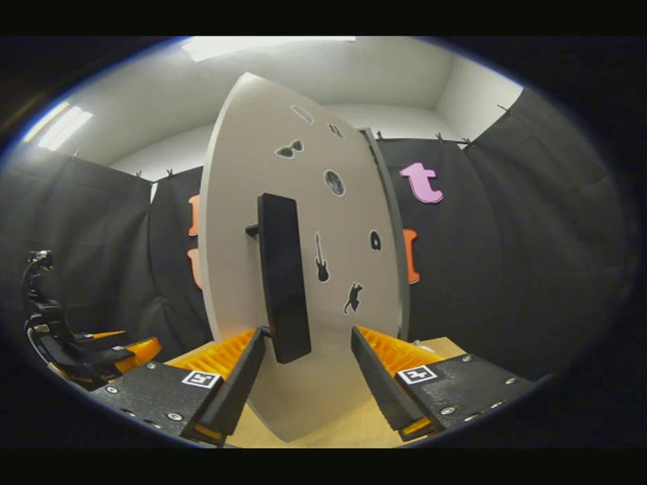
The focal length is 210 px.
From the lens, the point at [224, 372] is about 71mm away.
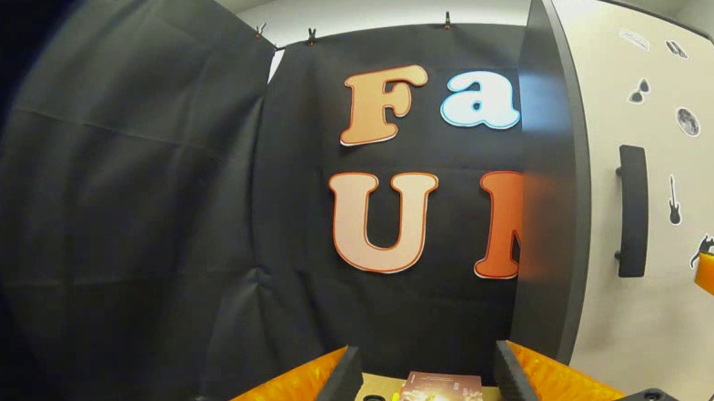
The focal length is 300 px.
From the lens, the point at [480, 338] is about 642mm away.
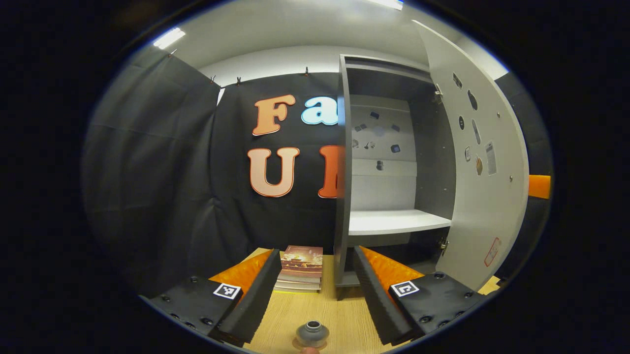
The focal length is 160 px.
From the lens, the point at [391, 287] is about 67mm away.
